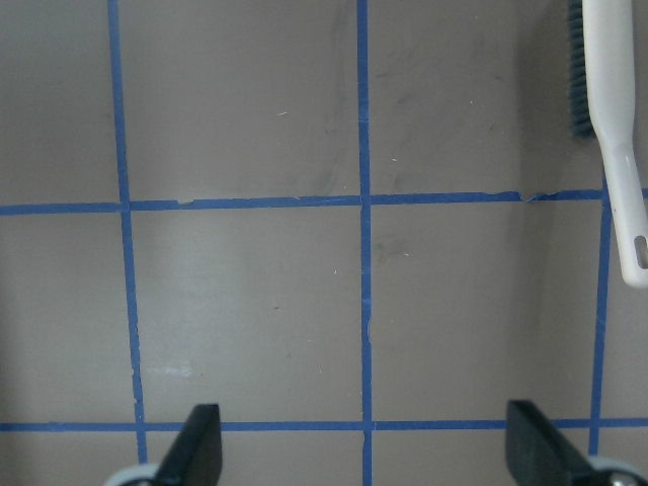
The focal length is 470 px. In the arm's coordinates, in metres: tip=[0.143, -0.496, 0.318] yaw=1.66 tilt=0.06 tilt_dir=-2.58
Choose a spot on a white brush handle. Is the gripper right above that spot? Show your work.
White brush handle: at (605, 17)
Going straight down, the gripper lands at: (349, 284)
Gap right in the picture ≈ 0.217 m
Gap up in the picture ≈ 0.228 m
Picture right, in the arm's axes = (cos(yaw), sin(yaw)) = (cos(1.66), sin(1.66)) = (-0.089, 0.996)
Picture up, in the arm's axes = (-sin(yaw), cos(yaw)) = (-0.996, -0.089)
Move = gap right × picture right + gap up × picture up = 0.217 × (-0.089, 0.996) + 0.228 × (-0.996, -0.089) = (-0.246, 0.196) m
New position = tip + move = (0.143, -0.496) + (-0.246, 0.196) = (-0.103, -0.300) m
Distance to move = √((-0.246)² + 0.196²) = 0.315 m
Lined up (within 0.02 m)? 0.315 ≥ 0.02, so no
